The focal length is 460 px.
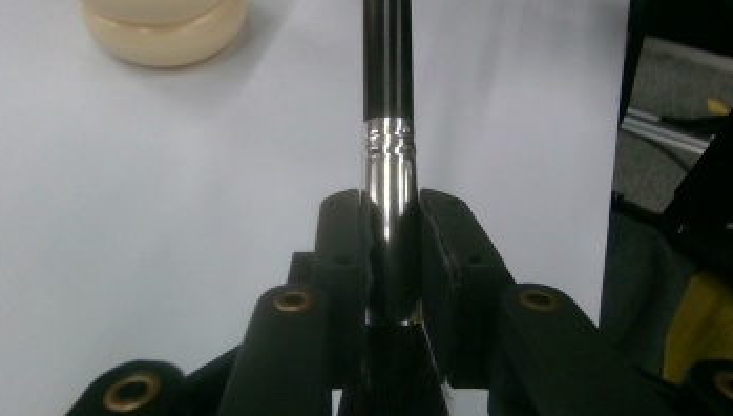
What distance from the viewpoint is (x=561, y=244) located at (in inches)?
10.08

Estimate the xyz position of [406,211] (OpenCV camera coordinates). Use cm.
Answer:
(0.7, 0.1, 8.7)

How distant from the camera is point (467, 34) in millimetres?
336

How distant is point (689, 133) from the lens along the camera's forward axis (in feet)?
3.532

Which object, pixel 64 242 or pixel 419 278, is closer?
pixel 419 278

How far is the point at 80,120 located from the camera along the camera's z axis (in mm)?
257

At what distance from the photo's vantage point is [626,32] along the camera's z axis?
0.362 m

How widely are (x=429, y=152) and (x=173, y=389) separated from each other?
235mm

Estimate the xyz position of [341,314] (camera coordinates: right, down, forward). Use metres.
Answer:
(-0.004, 0.017, 0.074)

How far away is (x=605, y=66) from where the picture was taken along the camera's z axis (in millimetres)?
337

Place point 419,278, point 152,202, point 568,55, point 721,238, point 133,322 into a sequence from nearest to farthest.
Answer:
point 419,278
point 133,322
point 152,202
point 568,55
point 721,238

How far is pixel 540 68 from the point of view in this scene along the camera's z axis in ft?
1.072

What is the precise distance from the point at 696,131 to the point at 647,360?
3.304ft

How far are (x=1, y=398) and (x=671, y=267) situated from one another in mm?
413

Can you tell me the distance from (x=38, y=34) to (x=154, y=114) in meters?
0.108

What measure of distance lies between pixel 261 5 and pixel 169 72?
0.090 meters

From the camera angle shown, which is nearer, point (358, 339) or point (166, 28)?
point (358, 339)

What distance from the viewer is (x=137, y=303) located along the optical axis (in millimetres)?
209

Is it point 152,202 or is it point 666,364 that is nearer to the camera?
point 152,202

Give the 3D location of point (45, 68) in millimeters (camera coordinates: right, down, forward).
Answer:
(-201, -88, 273)

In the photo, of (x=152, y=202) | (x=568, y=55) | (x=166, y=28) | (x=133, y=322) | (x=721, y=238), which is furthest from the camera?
(x=721, y=238)

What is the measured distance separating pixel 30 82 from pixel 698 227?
1.657 ft

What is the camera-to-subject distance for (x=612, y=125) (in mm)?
308
